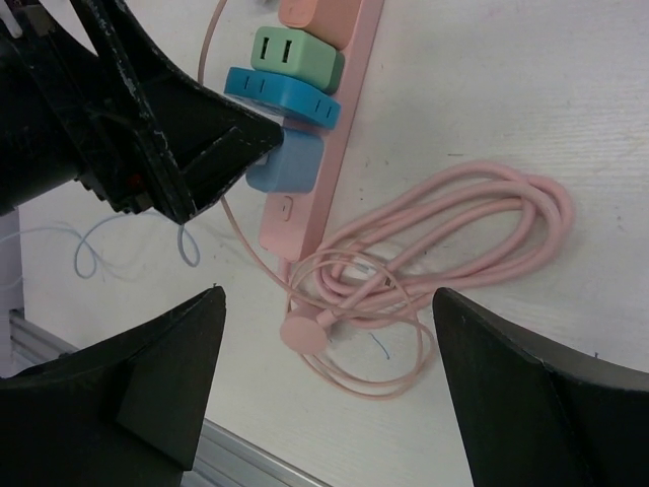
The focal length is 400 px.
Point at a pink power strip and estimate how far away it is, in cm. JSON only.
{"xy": [294, 222], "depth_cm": 29.7}
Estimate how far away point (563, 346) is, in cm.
9.0
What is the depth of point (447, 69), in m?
0.252
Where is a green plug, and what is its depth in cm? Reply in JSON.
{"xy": [291, 53], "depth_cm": 22.9}
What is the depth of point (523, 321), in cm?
24.1
